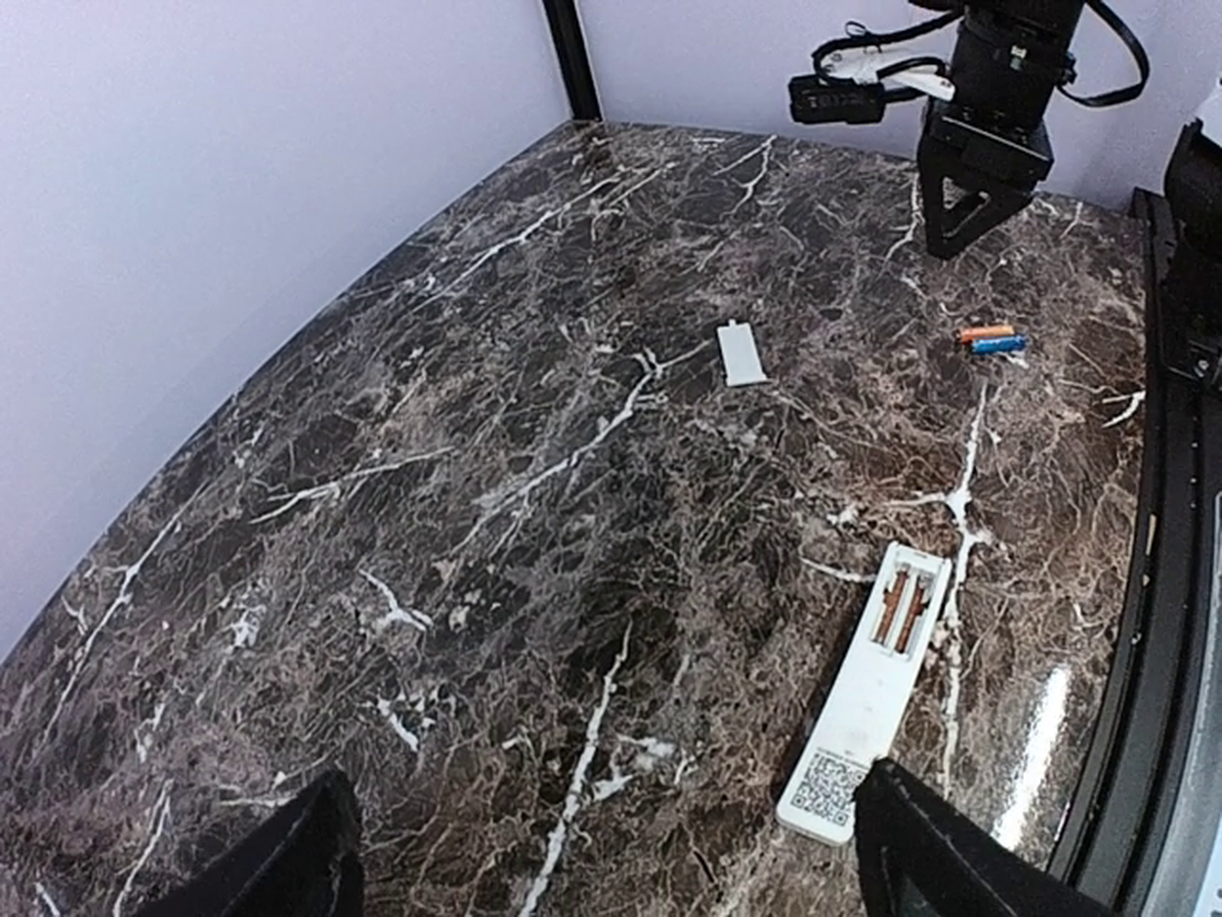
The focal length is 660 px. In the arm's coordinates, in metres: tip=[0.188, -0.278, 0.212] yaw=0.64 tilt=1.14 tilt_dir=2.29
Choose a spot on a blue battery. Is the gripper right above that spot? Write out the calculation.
Blue battery: at (995, 344)
Going straight down, the gripper lands at: (695, 885)
Error right in the picture ≈ 0.244 m
Error up in the picture ≈ 0.296 m
Picture right, in the arm's axes = (cos(yaw), sin(yaw)) = (cos(0.64), sin(0.64)) = (0.802, 0.597)
Picture up, in the arm's axes = (-sin(yaw), cos(yaw)) = (-0.597, 0.802)
Move = error right · picture right + error up · picture up = 0.244 · (0.802, 0.597) + 0.296 · (-0.597, 0.802) = (0.019, 0.383) m
New position = tip + move = (0.188, -0.278) + (0.019, 0.383) = (0.207, 0.105) m
Distance to move = √(0.019² + 0.383²) = 0.383 m
Lined up (within 0.02 m)? 0.383 ≥ 0.02, so no
